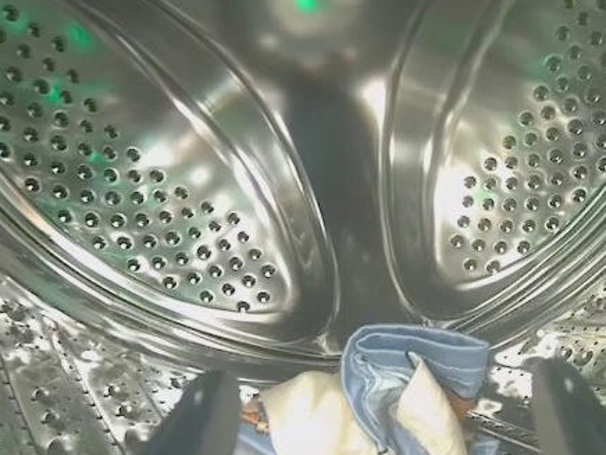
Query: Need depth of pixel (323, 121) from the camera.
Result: Approx. 45.2 centimetres.
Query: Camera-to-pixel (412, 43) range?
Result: Approx. 44.1 centimetres.
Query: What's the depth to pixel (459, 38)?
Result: Approx. 44.0 centimetres.
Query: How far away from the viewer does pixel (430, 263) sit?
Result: Approx. 47.8 centimetres.
